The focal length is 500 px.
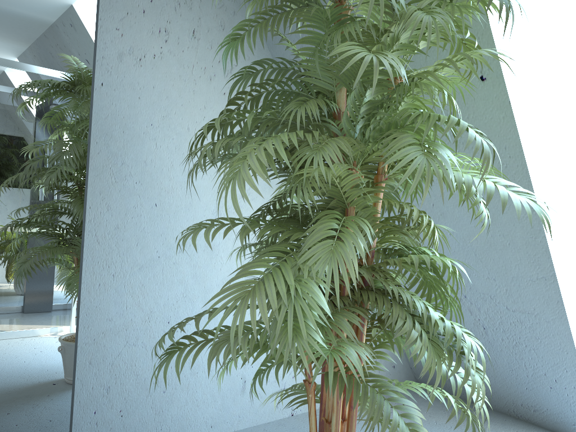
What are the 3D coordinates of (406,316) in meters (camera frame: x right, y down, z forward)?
(0.29, 0.25, 1.24)

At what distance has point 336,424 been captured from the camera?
132cm

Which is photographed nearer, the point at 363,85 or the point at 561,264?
the point at 363,85

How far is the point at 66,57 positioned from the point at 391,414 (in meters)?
2.39

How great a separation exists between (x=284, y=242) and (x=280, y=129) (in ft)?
1.09

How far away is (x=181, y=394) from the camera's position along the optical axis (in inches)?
88.6

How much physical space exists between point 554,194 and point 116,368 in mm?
1938

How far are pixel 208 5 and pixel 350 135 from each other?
52.4 inches

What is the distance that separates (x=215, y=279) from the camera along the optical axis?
2.34 meters

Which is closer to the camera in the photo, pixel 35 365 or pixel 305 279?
pixel 305 279

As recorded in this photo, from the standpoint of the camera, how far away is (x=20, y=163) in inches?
71.6

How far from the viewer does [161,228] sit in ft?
7.08

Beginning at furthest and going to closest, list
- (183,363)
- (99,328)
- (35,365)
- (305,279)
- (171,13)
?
(171,13)
(99,328)
(35,365)
(183,363)
(305,279)

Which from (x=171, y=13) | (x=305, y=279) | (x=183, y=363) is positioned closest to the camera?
(x=305, y=279)

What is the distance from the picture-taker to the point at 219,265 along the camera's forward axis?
2349 mm

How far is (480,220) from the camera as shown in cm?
116

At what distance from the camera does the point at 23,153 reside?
1.82 meters

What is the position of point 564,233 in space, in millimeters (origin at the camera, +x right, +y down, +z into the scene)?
(1178, 76, 2126)

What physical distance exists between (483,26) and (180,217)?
4.64ft

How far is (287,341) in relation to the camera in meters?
0.97

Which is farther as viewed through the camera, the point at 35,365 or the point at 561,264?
the point at 561,264

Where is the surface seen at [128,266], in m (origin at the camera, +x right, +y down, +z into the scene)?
(-0.66, 0.21, 2.07)

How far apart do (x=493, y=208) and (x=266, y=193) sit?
106 centimetres
